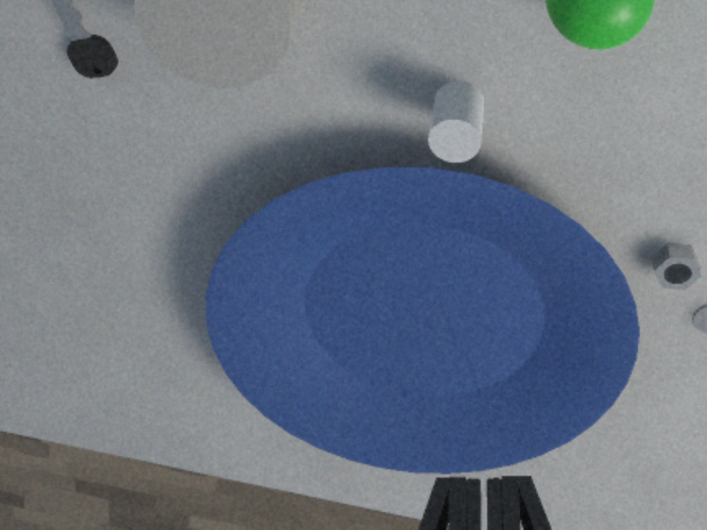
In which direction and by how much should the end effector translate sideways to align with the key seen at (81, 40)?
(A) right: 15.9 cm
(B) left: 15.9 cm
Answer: B
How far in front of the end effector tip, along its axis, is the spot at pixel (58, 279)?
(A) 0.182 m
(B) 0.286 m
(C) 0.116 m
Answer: B
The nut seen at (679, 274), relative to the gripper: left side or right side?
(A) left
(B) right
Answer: B
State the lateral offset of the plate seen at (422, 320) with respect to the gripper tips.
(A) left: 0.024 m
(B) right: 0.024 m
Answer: A
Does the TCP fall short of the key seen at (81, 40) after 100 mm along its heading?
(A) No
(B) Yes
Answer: B
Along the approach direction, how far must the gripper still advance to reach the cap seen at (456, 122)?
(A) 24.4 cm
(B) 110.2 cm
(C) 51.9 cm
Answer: A
